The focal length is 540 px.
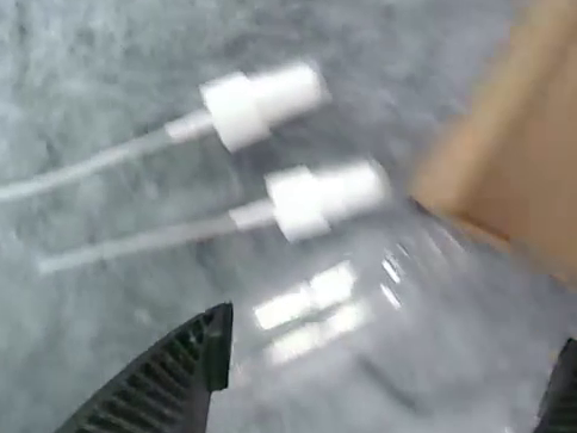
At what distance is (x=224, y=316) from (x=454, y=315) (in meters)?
0.120

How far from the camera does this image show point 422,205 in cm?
21.0

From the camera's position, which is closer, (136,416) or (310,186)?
(136,416)

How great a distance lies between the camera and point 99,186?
0.720 ft

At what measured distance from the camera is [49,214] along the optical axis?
0.223 metres

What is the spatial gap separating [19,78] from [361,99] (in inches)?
5.32

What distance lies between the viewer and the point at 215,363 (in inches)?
4.68

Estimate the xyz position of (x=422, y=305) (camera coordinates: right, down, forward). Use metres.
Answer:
(0.054, 0.036, 0.215)

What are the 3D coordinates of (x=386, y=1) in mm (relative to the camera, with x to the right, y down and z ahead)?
(36, -79, 203)

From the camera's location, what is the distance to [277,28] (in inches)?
8.12

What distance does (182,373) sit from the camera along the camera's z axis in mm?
107

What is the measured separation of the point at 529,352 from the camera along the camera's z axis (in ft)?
0.704

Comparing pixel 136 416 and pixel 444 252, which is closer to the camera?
pixel 136 416

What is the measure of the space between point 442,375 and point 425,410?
0.056 feet

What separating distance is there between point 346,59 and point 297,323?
0.106 meters

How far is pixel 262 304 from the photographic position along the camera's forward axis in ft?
0.720

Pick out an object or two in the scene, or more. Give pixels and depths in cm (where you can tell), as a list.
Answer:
- clear plastic bottle (353,309)
- brown cardboard box (568,153): 21.3 cm
